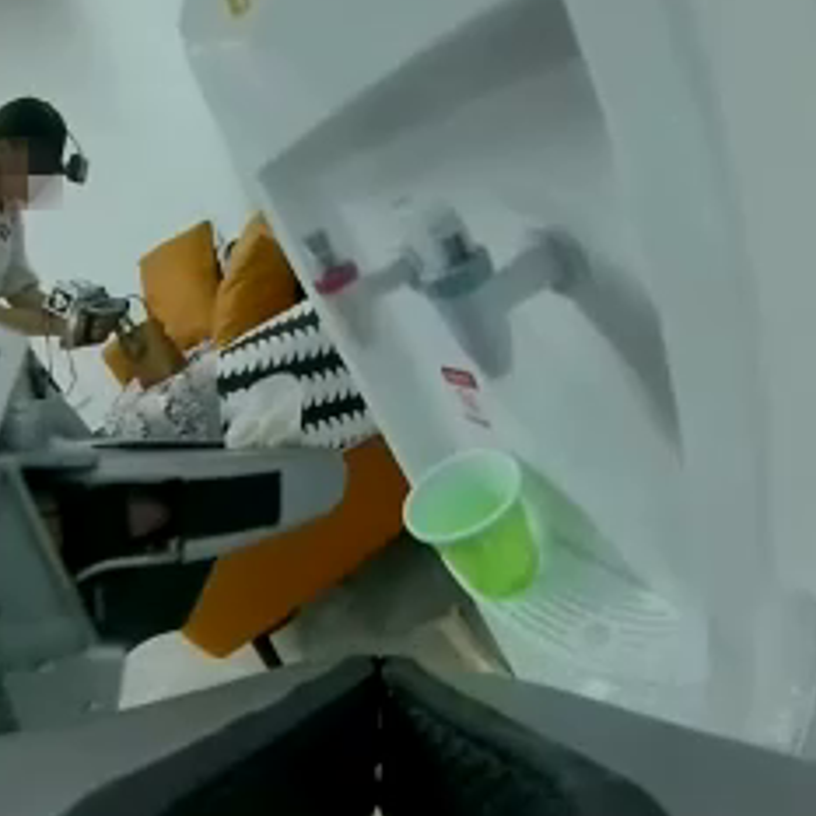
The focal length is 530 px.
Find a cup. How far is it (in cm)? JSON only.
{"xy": [478, 530], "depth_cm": 29.2}
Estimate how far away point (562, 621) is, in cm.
29.8
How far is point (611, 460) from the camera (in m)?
0.240
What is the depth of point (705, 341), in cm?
13.2
